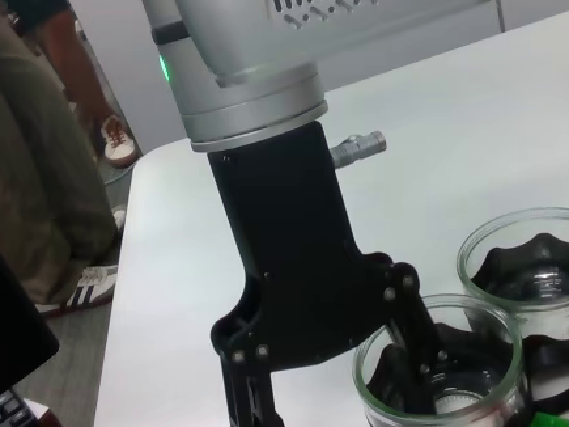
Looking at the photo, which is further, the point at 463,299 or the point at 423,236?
the point at 423,236

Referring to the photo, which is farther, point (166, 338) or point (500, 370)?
point (166, 338)

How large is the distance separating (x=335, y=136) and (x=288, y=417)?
282 millimetres

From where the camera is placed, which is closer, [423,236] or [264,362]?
[264,362]

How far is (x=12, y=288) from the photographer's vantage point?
0.666 m

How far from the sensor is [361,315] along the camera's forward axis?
31.4 cm

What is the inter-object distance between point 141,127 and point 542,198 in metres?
0.526

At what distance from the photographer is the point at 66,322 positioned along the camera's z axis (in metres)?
1.832

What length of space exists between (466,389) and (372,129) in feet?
0.971

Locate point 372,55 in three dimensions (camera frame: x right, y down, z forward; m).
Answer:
(0.090, -0.163, 0.814)

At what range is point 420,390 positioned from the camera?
13.62 inches

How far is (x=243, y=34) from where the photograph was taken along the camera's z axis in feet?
0.819

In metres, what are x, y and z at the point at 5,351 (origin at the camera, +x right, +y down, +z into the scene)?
(-0.232, 0.115, 0.675)

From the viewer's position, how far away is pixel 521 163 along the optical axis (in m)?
0.525

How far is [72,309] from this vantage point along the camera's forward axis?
1861mm

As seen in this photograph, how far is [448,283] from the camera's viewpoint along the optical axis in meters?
0.453

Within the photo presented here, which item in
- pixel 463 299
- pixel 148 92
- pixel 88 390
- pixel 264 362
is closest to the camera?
pixel 264 362

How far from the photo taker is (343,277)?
0.306 m

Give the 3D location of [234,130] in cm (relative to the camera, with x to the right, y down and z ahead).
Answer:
(-1.7, -2.9, 27.9)

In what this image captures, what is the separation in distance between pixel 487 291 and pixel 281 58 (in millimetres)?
202

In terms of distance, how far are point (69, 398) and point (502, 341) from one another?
54.51 inches

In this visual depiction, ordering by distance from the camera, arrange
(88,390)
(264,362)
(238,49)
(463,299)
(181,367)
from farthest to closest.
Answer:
(88,390), (181,367), (463,299), (264,362), (238,49)

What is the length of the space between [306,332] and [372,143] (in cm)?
8.2
